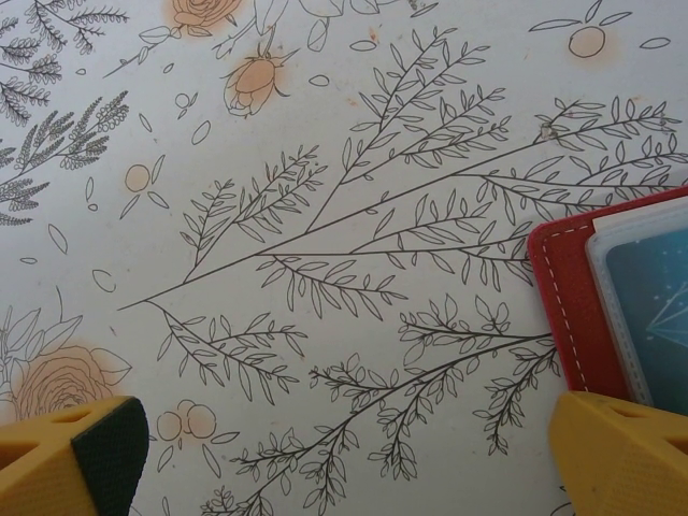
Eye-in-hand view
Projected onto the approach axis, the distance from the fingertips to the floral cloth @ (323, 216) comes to 4.1 cm.
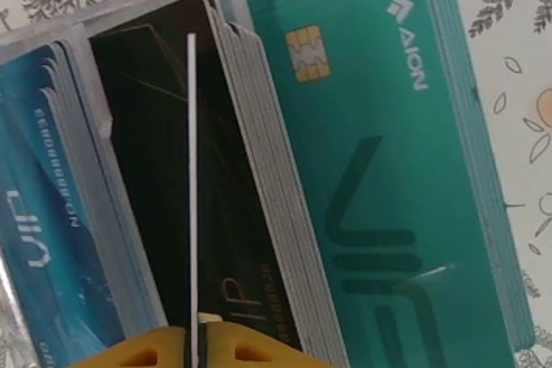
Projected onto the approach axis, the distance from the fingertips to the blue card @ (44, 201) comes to 5.1 cm.
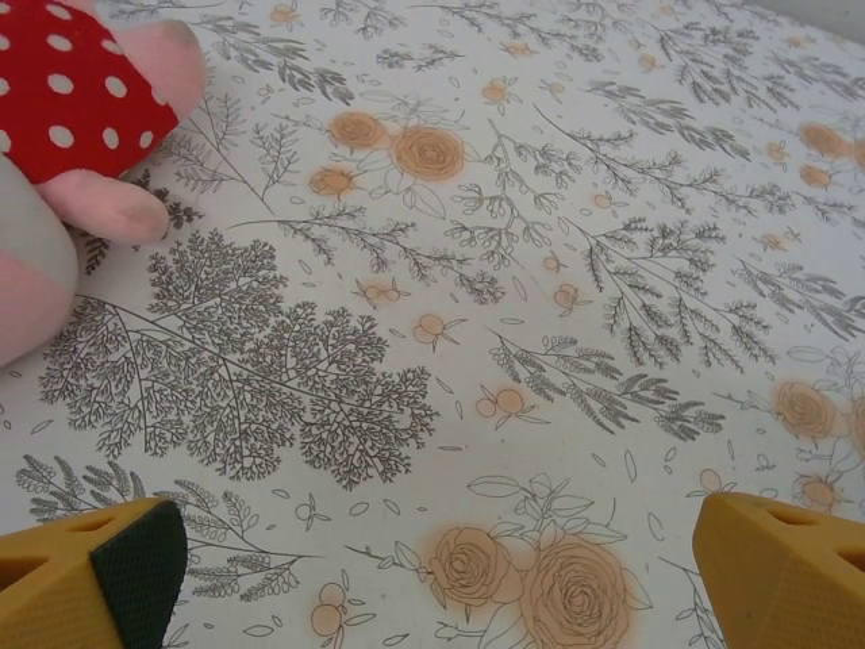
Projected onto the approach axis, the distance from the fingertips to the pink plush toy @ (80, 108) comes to 14.9 cm.
